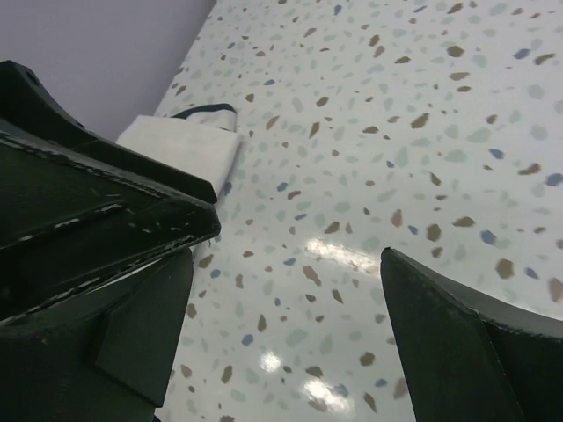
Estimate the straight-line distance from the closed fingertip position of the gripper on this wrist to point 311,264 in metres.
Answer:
0.257

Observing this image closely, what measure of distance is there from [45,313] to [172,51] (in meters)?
0.715

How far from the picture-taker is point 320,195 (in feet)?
1.409

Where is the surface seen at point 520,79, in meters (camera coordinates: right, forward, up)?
(0.252, 0.371, 0.149)

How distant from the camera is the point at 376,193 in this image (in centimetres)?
39.8

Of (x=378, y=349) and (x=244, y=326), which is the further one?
(x=244, y=326)

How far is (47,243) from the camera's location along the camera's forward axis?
0.117 meters

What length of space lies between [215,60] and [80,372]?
644 mm

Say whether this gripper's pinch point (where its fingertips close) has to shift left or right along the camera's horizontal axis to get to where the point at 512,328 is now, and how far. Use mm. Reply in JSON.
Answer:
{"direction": "right", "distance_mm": 45}

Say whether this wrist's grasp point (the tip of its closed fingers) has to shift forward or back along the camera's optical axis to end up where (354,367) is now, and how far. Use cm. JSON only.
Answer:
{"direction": "forward", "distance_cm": 19.4}

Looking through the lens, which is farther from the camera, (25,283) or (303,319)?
(303,319)

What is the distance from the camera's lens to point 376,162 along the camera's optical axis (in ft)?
1.351

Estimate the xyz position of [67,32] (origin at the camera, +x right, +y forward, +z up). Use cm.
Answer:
(-34.3, 52.9, 28.4)

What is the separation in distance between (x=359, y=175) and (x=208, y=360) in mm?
288

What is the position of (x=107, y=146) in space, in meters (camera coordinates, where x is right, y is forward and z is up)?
(-0.093, 0.177, 0.036)

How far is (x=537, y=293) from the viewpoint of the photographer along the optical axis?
29.9cm

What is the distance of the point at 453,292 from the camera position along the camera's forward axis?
0.309 feet

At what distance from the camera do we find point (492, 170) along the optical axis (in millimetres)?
351

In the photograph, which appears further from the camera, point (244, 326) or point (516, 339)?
point (244, 326)

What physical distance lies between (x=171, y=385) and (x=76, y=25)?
55.4 centimetres

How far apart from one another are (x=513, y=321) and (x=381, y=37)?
0.492 meters

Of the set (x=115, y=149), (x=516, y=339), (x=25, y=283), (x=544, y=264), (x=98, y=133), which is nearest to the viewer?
(x=516, y=339)

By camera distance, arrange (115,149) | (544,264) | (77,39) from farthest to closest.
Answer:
1. (77,39)
2. (544,264)
3. (115,149)

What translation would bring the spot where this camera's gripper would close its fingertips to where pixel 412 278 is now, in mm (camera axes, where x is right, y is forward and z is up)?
(42, -37, -2)

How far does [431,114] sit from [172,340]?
1.261 feet

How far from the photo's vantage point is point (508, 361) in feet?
0.207

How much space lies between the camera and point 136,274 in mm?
110
